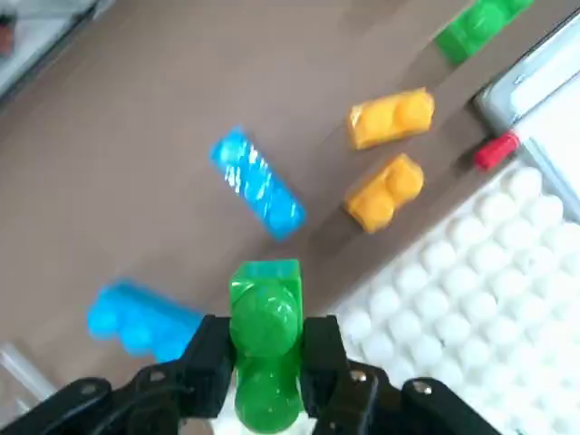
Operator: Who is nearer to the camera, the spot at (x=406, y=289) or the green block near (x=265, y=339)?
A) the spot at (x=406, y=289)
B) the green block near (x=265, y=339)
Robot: B
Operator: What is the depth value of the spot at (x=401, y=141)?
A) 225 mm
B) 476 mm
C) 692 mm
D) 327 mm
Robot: D
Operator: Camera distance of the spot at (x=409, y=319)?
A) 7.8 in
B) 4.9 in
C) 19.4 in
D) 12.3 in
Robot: D
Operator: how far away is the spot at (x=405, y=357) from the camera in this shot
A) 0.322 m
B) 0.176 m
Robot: A
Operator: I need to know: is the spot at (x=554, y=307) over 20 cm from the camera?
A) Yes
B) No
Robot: A
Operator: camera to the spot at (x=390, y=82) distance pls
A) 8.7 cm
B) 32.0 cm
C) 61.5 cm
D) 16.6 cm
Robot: B
